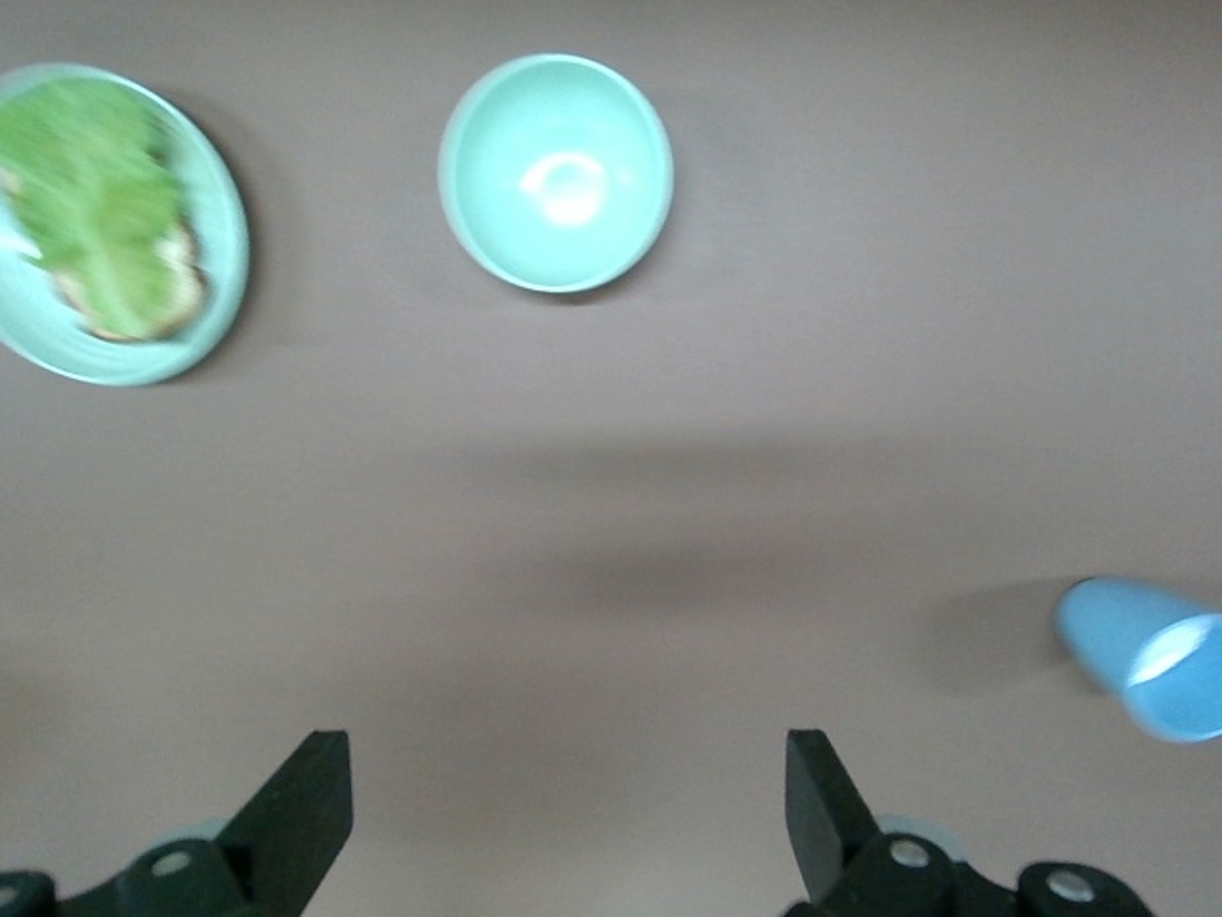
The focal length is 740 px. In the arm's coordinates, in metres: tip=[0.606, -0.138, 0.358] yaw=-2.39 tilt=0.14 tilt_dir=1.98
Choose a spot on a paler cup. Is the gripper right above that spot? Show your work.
Paler cup: pixel (1148, 654)
Going straight down, the gripper lands at: (626, 440)
Error right in the image ≈ 0.311 m
Error up in the image ≈ -0.114 m
Image right, in the arm's axes = (cos(yaw), sin(yaw)) = (cos(-2.39), sin(-2.39)) = (-0.731, -0.683)
Image up, in the arm's axes = (-sin(yaw), cos(yaw)) = (0.683, -0.731)
Move = error right × image right + error up × image up = 0.311 × (-0.731, -0.683) + (-0.114) × (0.683, -0.731) = (-0.305, -0.129) m
Target = tip + move = (0.606, -0.138) + (-0.305, -0.129) = (0.301, -0.267) m
Length of the move = √((-0.305)² + (-0.129)²) = 0.331 m
Lined up (within 0.02 m)? 0.331 ≥ 0.02, so no
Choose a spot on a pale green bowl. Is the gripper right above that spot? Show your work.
Pale green bowl: pixel (554, 174)
Going straight down, the gripper lands at: (626, 440)
Error right in the image ≈ -0.043 m
Error up in the image ≈ 0.177 m
Image right, in the arm's axes = (cos(yaw), sin(yaw)) = (cos(-2.39), sin(-2.39)) = (-0.731, -0.683)
Image up, in the arm's axes = (-sin(yaw), cos(yaw)) = (0.683, -0.731)
Move = error right × image right + error up × image up = -0.043 × (-0.731, -0.683) + 0.177 × (0.683, -0.731) = (0.152, -0.100) m
Target = tip + move = (0.606, -0.138) + (0.152, -0.100) = (0.758, -0.238) m
Length of the move = √(0.152² + (-0.100)²) = 0.182 m
Lined up (within 0.02 m)? 0.182 ≥ 0.02, so no
